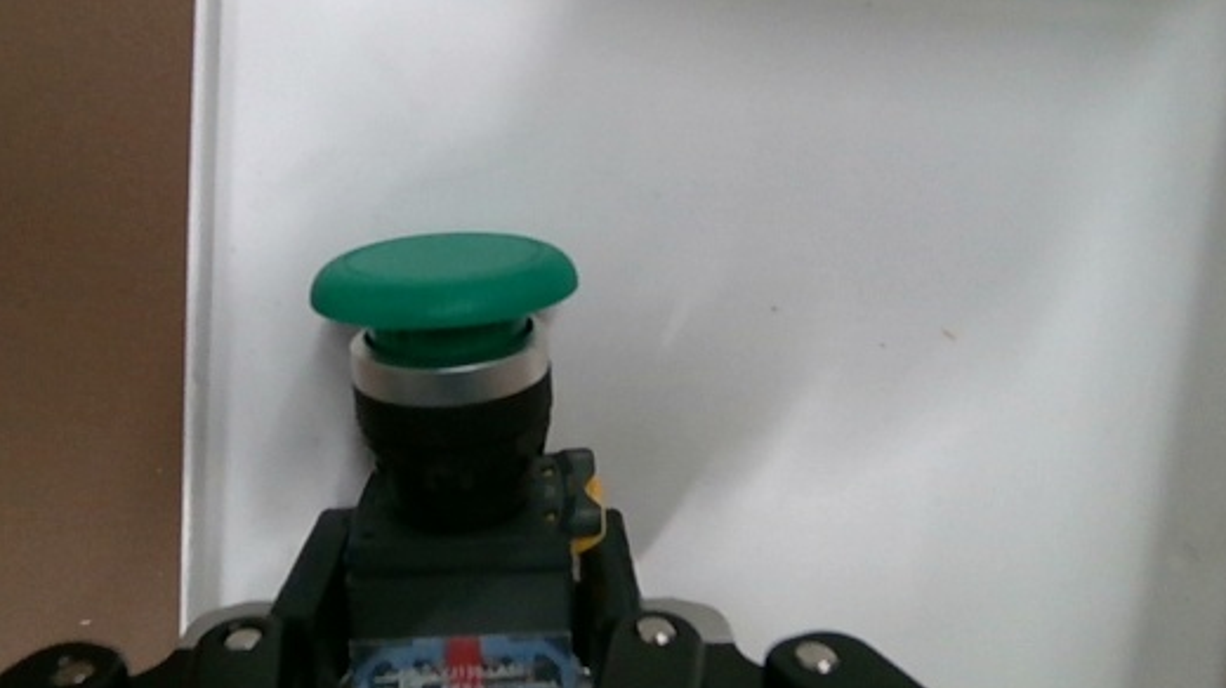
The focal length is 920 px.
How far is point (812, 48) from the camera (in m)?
0.159
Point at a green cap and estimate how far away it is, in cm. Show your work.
Position in the image: (449, 295)
Endpoints: (312, 300), (559, 300)
Size in the image = 559 - 312 = 247 px
Real size ≈ 3.6 cm
Distance from the camera = focal length · real size / size in the image = 920 · 3.6 / 247 = 13.4 cm
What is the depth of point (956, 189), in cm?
16.6
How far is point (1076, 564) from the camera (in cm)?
17.9
